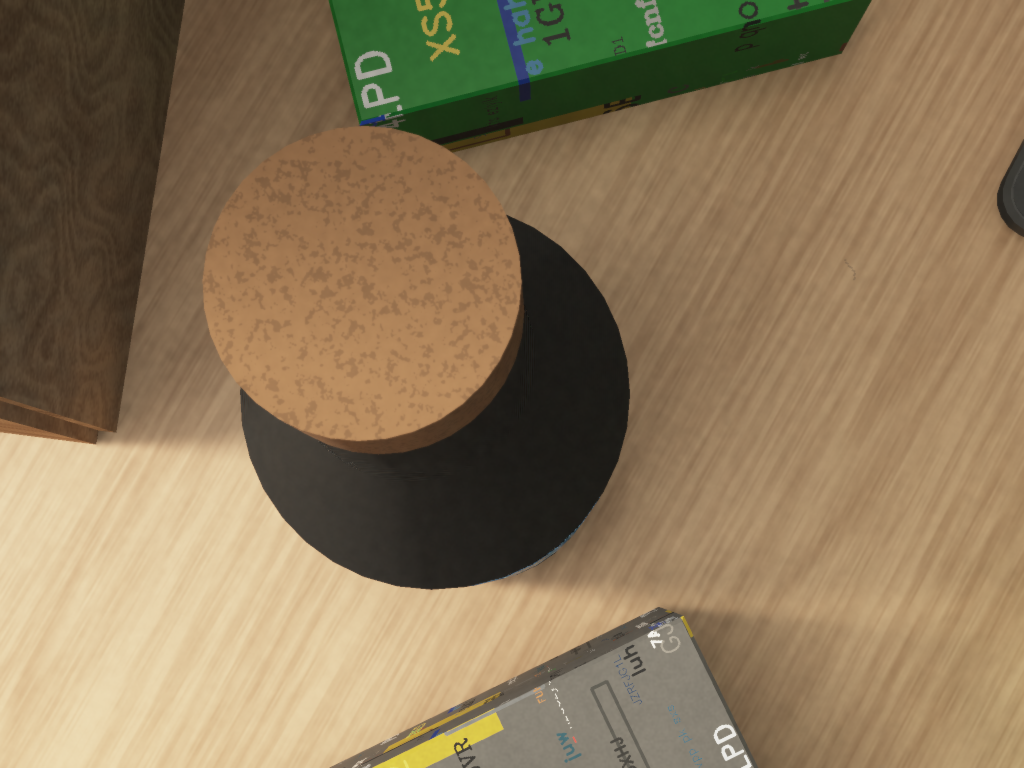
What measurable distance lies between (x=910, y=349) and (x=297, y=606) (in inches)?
6.32

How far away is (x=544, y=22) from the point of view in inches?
13.53

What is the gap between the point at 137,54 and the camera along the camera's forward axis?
1.169ft

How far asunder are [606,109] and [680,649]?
0.144 m

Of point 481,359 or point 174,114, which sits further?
point 174,114

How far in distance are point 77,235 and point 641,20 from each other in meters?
0.132

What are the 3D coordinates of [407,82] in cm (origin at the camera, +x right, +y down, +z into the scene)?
(-2.3, -6.7, 34.3)

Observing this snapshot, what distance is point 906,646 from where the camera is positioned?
36.7cm

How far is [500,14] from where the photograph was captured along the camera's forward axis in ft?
1.129

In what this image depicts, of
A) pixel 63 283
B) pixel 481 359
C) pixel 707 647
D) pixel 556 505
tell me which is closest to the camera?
pixel 481 359

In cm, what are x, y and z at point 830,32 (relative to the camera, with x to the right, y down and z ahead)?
(7.5, -8.3, 36.3)

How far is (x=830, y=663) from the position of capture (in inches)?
14.43

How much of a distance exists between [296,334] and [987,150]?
27.8cm

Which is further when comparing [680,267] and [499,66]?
[680,267]

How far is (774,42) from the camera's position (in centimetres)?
36.0

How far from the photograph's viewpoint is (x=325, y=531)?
0.225 m

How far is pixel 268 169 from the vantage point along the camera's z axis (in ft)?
0.481
